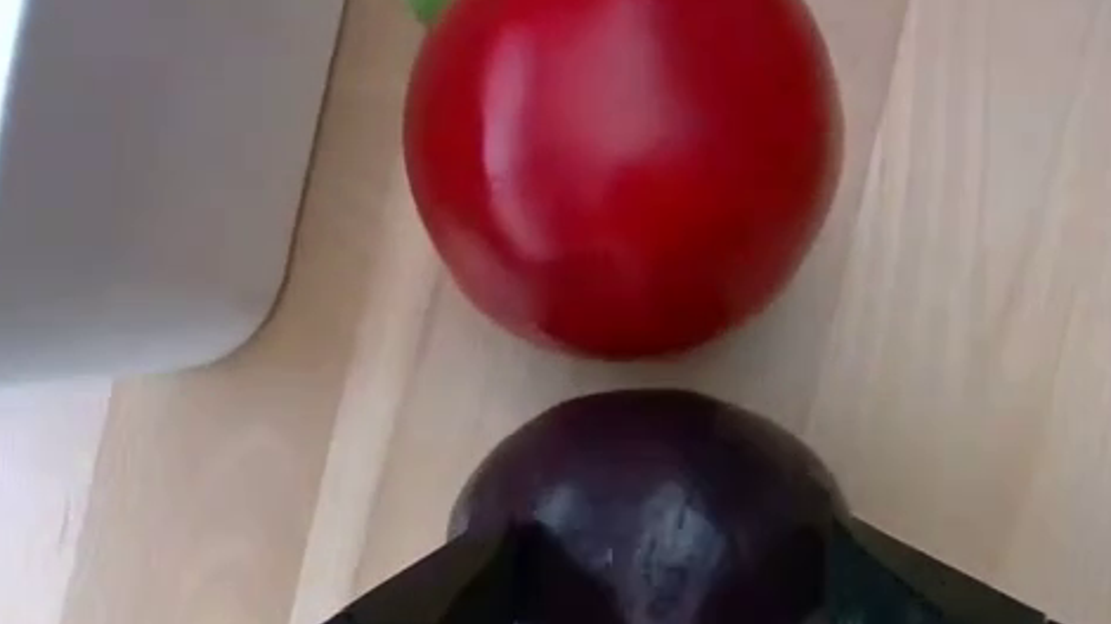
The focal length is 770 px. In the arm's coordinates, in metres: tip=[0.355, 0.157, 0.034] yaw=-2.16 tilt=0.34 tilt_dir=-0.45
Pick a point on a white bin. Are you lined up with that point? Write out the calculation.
White bin: at (107, 171)
Spot straight below the gripper: (680, 548)
Gap right in the picture ≈ -0.069 m
Gap up in the picture ≈ 0.050 m
Picture right, in the arm's axes = (cos(yaw), sin(yaw)) = (cos(-2.16), sin(-2.16)) = (-0.556, -0.831)
Picture up, in the arm's axes = (-sin(yaw), cos(yaw)) = (0.831, -0.556)
Move = gap right * picture right + gap up * picture up = -0.069 * (-0.556, -0.831) + 0.050 * (0.831, -0.556) = (0.080, 0.030) m
New position = tip + move = (0.355, 0.157) + (0.080, 0.030) = (0.435, 0.187) m
Length of the move = sqrt(0.080^2 + 0.030^2) = 0.085 m
Lined up (within 0.02 m)? 0.085 >= 0.02, so no
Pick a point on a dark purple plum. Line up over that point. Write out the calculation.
Dark purple plum: at (663, 585)
Spot straight below the gripper: (680, 548)
Gap right in the picture ≈ -0.002 m
Gap up in the picture ≈ -0.004 m
Picture right, in the arm's axes = (cos(yaw), sin(yaw)) = (cos(-2.16), sin(-2.16)) = (-0.556, -0.831)
Picture up, in the arm's axes = (-sin(yaw), cos(yaw)) = (0.831, -0.556)
Move = gap right * picture right + gap up * picture up = -0.002 * (-0.556, -0.831) + (-0.004) * (0.831, -0.556) = (-0.002, 0.004) m
New position = tip + move = (0.355, 0.157) + (-0.002, 0.004) = (0.353, 0.161) m
Length of the move = sqrt((-0.002)^2 + 0.004^2) = 0.004 m
Already lined up (within 0.02 m)? 0.004 < 0.02, so yes
